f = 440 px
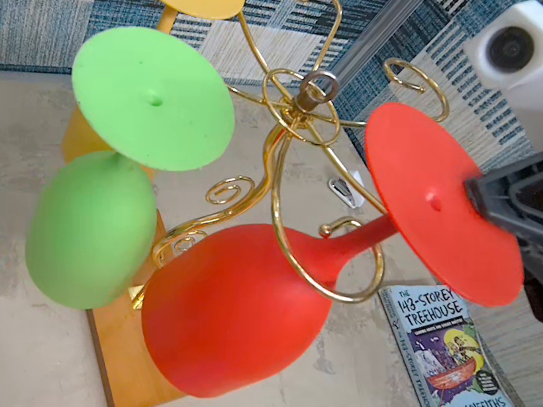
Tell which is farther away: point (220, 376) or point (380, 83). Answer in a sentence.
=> Point (380, 83) is further.
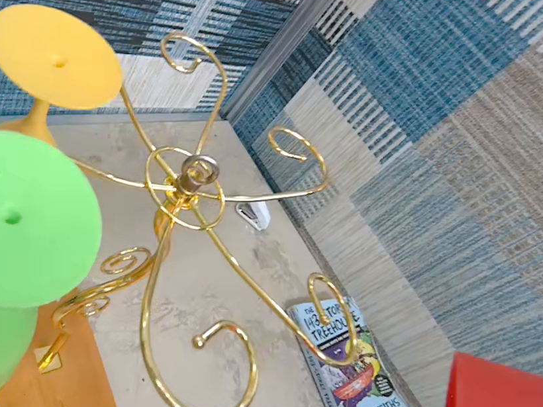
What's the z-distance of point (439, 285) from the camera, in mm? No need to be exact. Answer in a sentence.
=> Point (439, 285) sits about 828 mm away.
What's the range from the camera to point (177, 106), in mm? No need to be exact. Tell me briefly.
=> Roughly 894 mm.
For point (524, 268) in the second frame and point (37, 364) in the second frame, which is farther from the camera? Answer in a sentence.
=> Point (524, 268) in the second frame is the farther one.
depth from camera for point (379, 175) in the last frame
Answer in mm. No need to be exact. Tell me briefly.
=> About 863 mm.
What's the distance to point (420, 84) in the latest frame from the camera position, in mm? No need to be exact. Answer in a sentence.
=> The camera is 803 mm from point (420, 84) in the latest frame.
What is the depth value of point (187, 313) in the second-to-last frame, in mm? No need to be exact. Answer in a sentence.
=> Its depth is about 261 mm.
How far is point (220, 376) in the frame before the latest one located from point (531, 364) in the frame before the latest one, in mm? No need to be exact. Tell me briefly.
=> approx 710 mm
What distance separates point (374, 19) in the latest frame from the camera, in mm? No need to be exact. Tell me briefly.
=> About 829 mm.
